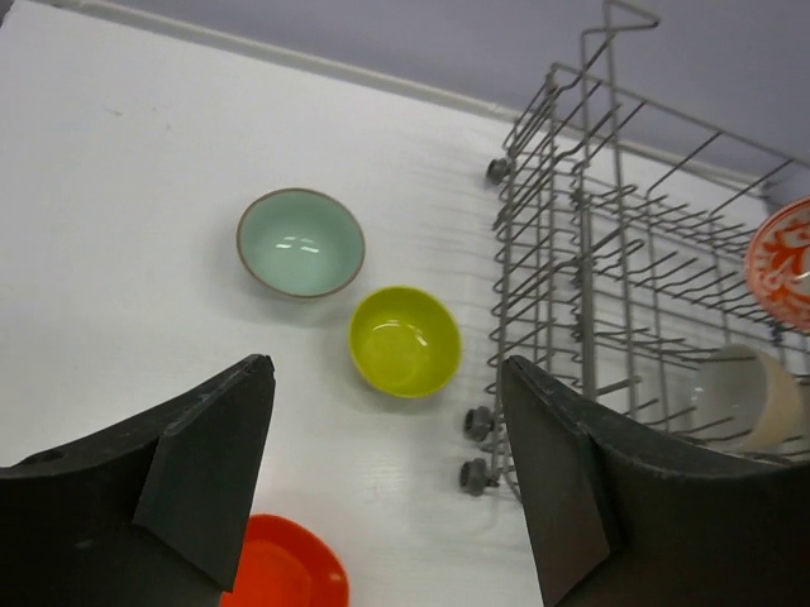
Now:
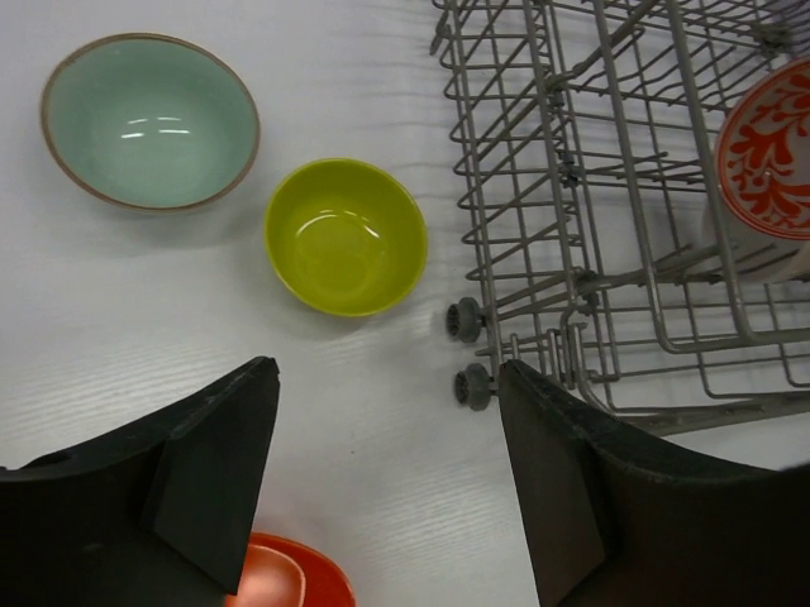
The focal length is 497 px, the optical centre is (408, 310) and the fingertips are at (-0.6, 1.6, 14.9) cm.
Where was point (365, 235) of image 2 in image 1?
[416, 343]
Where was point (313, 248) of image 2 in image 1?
[378, 344]
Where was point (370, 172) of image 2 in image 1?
[430, 300]
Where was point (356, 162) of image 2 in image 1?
[422, 292]
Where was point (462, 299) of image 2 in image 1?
[479, 406]
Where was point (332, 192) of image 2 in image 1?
[401, 309]
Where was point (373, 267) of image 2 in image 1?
[418, 366]
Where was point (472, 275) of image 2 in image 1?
[490, 388]
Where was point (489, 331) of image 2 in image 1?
[494, 434]
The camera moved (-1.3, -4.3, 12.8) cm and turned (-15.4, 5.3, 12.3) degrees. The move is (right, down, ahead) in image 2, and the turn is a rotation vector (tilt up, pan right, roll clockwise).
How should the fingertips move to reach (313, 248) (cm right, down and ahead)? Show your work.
Same point in image 1: (378, 344)
Lens distortion: small
Without the rotation = (378, 344) rotated by (15.4, -5.3, -12.3) degrees = (324, 221)
Disparity in y = 221 - 248 = -27 px
Pixels from centre = 221 - 310 = -89 px
Depth = (focal length * move down - pixels from centre * move ahead) / disparity = (497 * (-4.3) - (-89) * 12.8) / (-27) = (-2137.1 - (-1139.2)) / (-27) = -997.9 / (-27) = 37.0 cm
Right of the camera = (x - centre x) * depth / focal length = (313 - 408) * 37.0 / 497 = -7.1 cm
Down from the camera = (y - centre y) * depth / focal length = (248 - 310) * 37.0 / 497 = -4.6 cm
From the fingertips = (right, down, depth) - fingertips = (-7.1, -4.6, 37.0) - (-0.6, 1.6, 14.9) = (-6.5, -6.2, 22.1) cm
Between the fingers? no
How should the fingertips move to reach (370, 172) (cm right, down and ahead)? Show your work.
Same point in image 1: (430, 300)
Lens distortion: small
Without the rotation = (430, 300) rotated by (15.4, -5.3, -12.3) degrees = (366, 164)
Disparity in y = 164 - 172 = -8 px, too small to triangulate
Estimated depth: about 35.4 cm
Right of the camera = (x - centre x) * depth / focal length = (370 - 408) * 35.4 / 497 = -2.7 cm
Down from the camera = (y - centre y) * depth / focal length = (172 - 310) * 35.4 / 497 = -9.8 cm
From the fingertips = (right, down, depth) - fingertips = (-2.7, -9.8, 35.4) - (-0.6, 1.6, 14.9) = (-2.1, -11.4, 20.5) cm
Between the fingers? no
